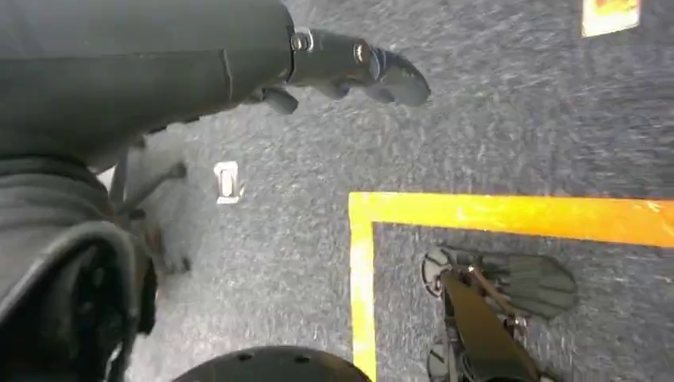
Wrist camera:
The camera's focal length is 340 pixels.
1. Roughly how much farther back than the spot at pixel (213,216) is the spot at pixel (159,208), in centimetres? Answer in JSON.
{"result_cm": 19.5}
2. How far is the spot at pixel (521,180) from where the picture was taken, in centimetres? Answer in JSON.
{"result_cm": 55.2}
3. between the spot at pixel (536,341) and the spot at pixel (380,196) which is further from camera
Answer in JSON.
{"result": "spot at pixel (380,196)"}
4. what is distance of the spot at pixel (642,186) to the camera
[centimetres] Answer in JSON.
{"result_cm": 46.6}
